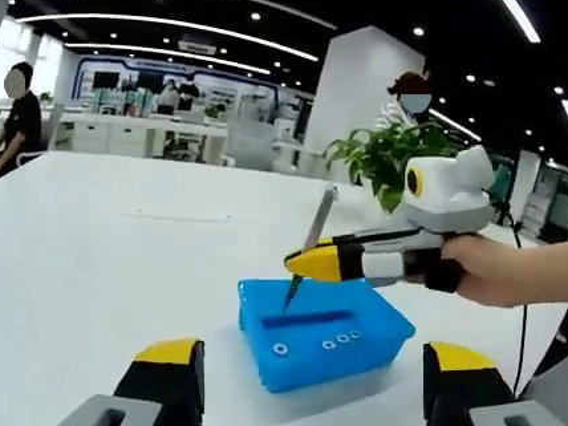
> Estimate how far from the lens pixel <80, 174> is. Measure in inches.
around 25.6 inches
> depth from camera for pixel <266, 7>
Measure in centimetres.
around 326.9 centimetres
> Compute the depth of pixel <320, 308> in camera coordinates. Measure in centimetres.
around 34.0 centimetres
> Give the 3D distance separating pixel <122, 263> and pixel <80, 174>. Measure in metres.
around 0.500 metres
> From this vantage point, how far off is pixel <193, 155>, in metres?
around 4.536 metres
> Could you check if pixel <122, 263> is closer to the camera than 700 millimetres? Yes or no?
yes
